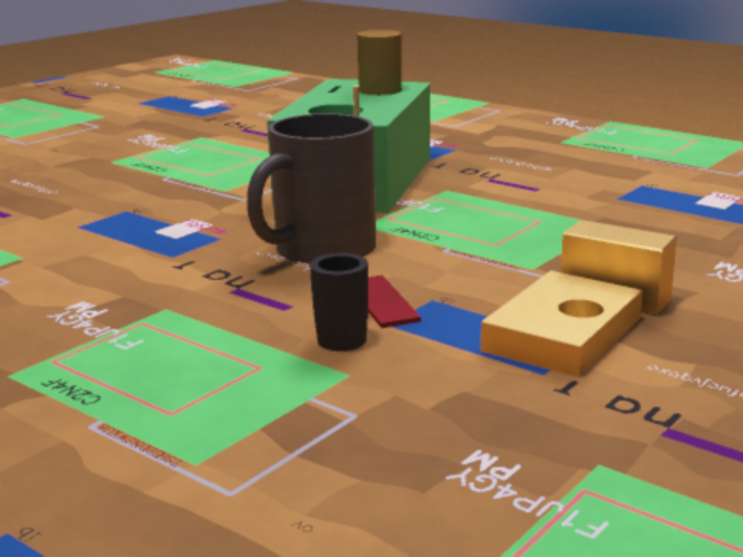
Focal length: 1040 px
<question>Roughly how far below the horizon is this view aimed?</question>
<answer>22°</answer>
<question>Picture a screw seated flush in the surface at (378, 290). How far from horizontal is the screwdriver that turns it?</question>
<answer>90°</answer>
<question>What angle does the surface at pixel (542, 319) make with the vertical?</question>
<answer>90°</answer>
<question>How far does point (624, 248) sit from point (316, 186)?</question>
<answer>20 cm</answer>
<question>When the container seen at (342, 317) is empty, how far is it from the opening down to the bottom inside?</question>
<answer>4 cm</answer>
